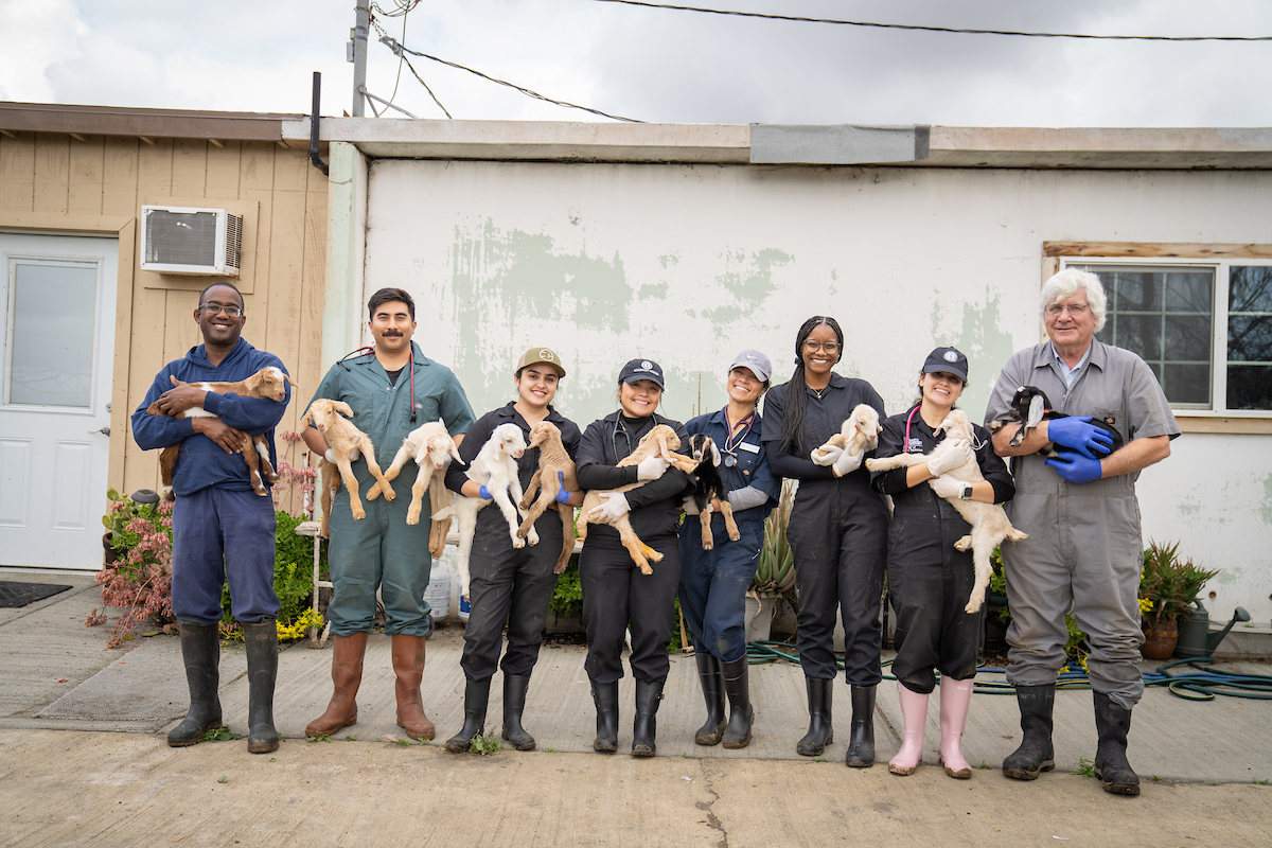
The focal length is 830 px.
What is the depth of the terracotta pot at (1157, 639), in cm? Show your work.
Edges: (1155, 619), (1155, 659)
Actual span ≈ 28.3 cm
Span in pixels = 659 - 619 = 40 px
Distance = focal length * actual span / span in pixels = 830 * 28.3 / 40 = 587.2 cm
